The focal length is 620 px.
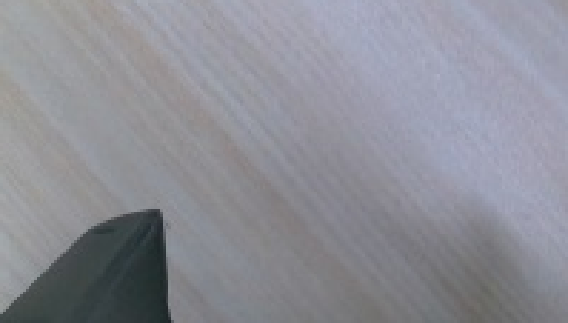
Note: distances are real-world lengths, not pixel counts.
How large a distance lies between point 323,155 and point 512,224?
4.3 cm

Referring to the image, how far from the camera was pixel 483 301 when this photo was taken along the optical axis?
130 millimetres

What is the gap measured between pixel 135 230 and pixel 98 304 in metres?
0.019

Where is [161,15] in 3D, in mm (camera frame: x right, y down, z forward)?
(-26, -31, 139)

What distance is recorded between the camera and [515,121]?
0.131m

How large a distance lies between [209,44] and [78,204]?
0.045m

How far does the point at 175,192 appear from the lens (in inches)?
5.41

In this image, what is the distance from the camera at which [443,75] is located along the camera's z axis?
133 millimetres

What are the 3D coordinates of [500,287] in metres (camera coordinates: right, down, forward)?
(0.047, 0.027, 0.130)

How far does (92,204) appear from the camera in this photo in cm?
13.9

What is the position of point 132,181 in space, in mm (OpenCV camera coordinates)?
(-33, 5, 138)

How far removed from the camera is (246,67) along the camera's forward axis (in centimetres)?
13.7

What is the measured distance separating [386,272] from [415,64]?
45 millimetres

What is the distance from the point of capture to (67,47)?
14.1 centimetres

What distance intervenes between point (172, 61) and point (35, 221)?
0.046m

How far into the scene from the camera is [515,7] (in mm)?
132

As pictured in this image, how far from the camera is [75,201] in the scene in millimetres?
139

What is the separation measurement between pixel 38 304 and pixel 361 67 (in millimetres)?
85
